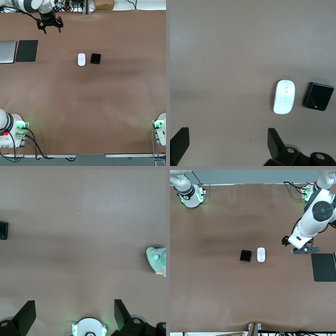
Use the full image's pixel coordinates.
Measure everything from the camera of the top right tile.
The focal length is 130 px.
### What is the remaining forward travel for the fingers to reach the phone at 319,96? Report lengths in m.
About 0.253 metres.

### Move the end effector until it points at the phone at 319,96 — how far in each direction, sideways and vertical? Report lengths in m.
The offset is 0.267 metres to the right and 0.004 metres up.

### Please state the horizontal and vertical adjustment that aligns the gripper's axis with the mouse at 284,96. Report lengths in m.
0.153 metres to the right and 0.005 metres up, roughly.

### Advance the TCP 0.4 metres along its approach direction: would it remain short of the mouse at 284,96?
no

